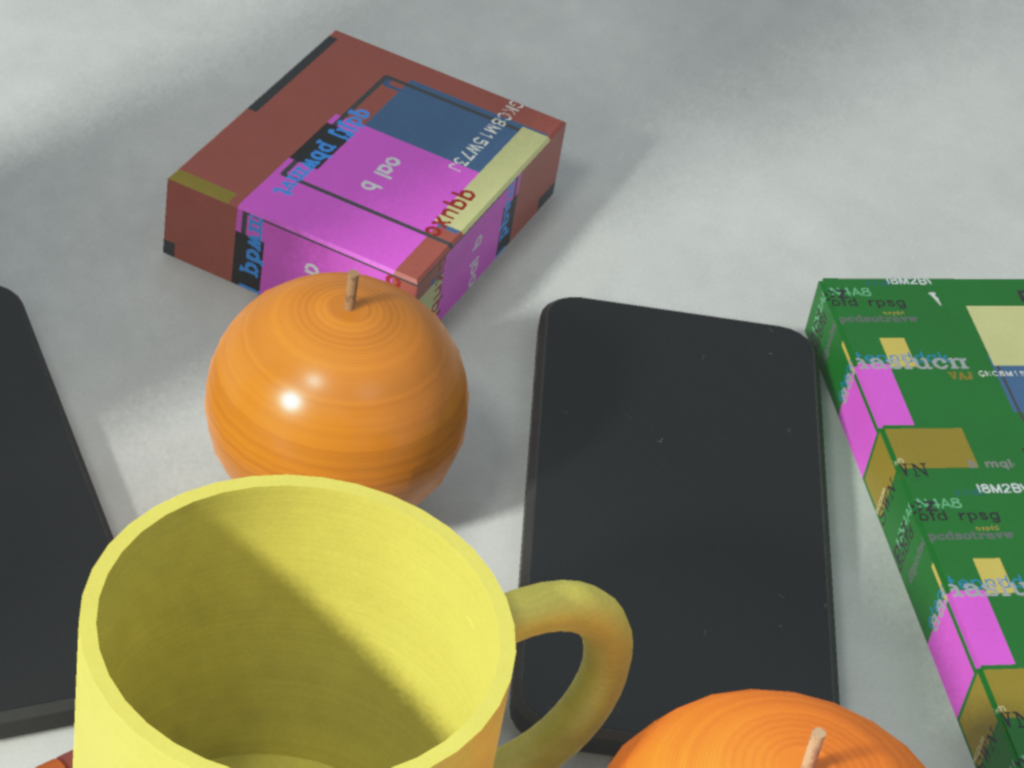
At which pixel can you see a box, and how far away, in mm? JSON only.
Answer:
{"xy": [364, 178], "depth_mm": 659}

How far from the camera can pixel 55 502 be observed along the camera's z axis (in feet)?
1.894

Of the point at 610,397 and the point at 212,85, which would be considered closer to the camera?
the point at 610,397

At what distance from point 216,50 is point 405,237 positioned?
5.10 inches

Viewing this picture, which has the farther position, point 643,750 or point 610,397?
point 610,397

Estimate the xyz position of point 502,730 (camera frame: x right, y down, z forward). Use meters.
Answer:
(-0.002, 0.076, 0.555)

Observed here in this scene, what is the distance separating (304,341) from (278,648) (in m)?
0.079

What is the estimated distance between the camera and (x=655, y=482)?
611 mm

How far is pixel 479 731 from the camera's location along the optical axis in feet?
1.456

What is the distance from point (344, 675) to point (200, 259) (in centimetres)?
17.6

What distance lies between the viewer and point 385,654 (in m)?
0.508

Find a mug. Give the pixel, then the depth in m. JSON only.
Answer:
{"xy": [321, 639], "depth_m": 0.512}

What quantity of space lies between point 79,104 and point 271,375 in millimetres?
181

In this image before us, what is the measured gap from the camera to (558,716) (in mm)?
517

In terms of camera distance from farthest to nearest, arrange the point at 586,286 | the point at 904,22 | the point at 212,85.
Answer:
the point at 904,22
the point at 212,85
the point at 586,286

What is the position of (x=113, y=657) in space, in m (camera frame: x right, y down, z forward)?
(-0.076, 0.052, 0.481)

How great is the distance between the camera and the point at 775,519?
23.91 inches

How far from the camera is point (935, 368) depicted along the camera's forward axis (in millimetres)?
644

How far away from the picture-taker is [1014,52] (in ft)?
2.632
